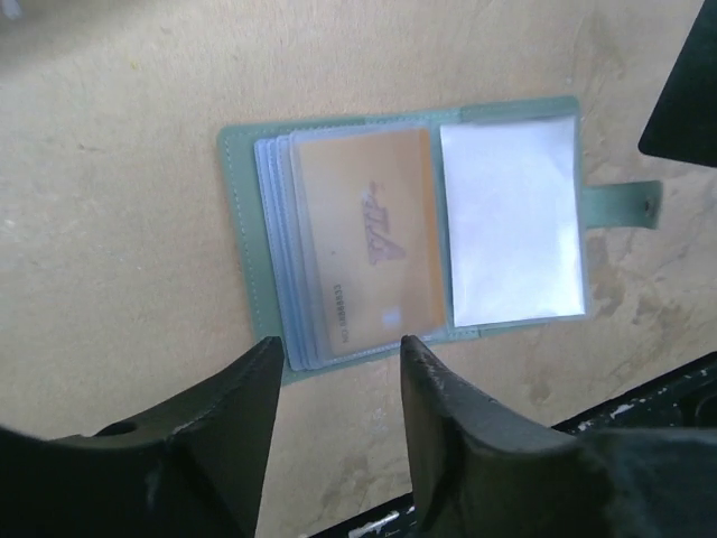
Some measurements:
Find the distance between the spot at (290, 251) and the camera. Reply in plain English. 178 mm.
Which is further into the scene, the spot at (457, 232) or the spot at (678, 121)? Reply in plain English. The spot at (457, 232) is more distant.
Estimate the true distance between the spot at (555, 418) and the spot at (678, 121). Reply in plain English. Estimated: 178 mm.
Which is the more distant of the spot at (244, 382) and the spot at (384, 448)? Reply in plain English. The spot at (384, 448) is more distant.
Given the spot at (555, 418) and the spot at (644, 216), return the one farther from the camera. Reply in plain English. Farther: the spot at (555, 418)
How far is the spot at (290, 251) away from the spot at (644, 216)? Reply in plain English. It comes to 162 mm.
